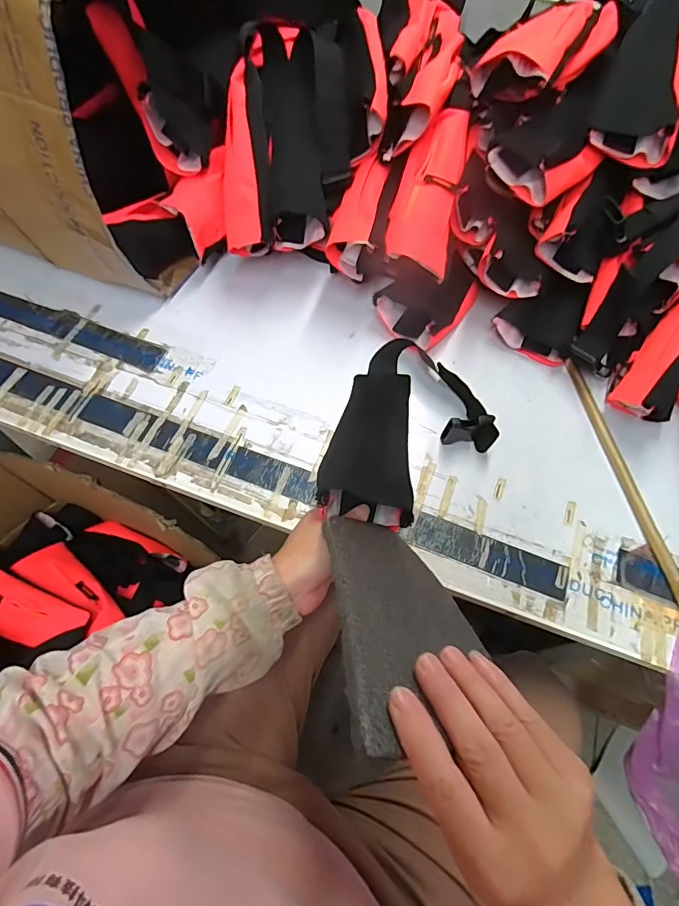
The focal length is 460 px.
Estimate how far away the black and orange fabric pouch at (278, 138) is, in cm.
60.9
